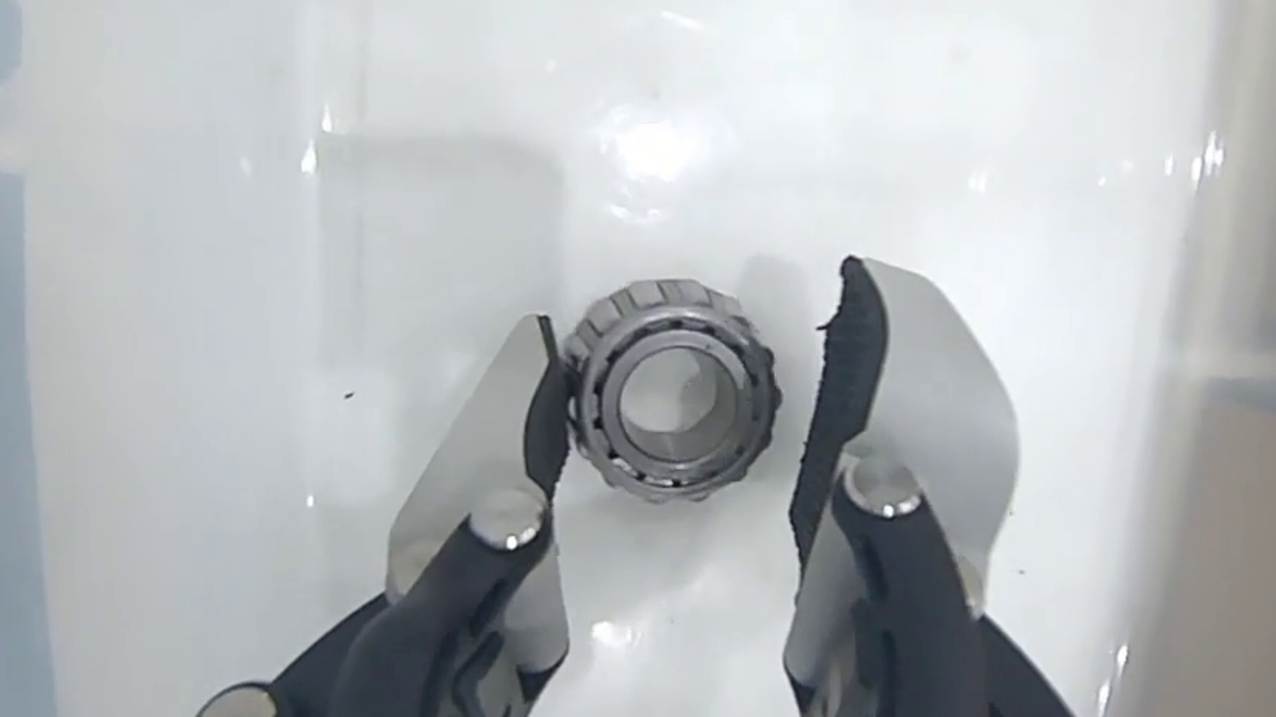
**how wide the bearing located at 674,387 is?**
3.2 cm.

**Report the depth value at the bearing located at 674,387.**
13.0 cm.

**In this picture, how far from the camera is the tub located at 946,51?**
13.2 cm.

